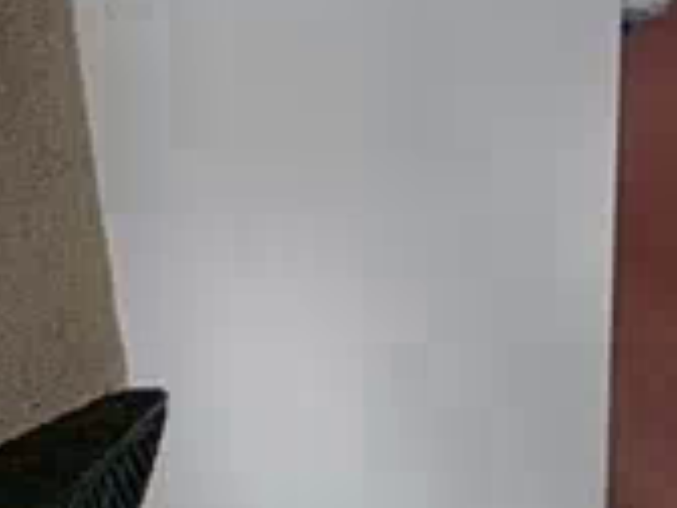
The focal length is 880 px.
camera to the surface at x=626, y=264 longer than camera to the surface at x=114, y=135? (Y/N)
Y.

Roughly how far is the surface at x=187, y=344 from the surface at x=114, y=135 in the actual scene (cm)? Answer in a sentence.
The distance is about 9cm.

Answer this for the image: the surface at x=187, y=344 closer to the camera than the surface at x=10, y=66? (Y/N)
N.

At what distance from the camera does the surface at x=292, y=433 appear (cm)? Tell me briefly.
40cm, roughly.

